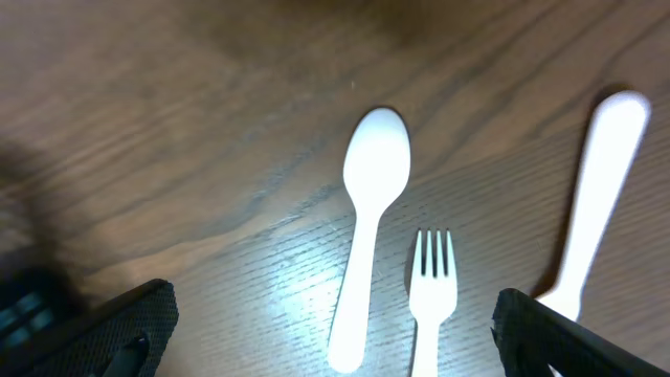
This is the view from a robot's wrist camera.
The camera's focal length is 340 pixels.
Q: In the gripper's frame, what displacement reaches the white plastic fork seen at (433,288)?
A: 5.6 cm right, then 5.7 cm down, then 7.5 cm forward.
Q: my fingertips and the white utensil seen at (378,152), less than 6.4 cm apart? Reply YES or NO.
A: NO.
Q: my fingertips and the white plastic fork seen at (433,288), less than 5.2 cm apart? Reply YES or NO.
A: NO.
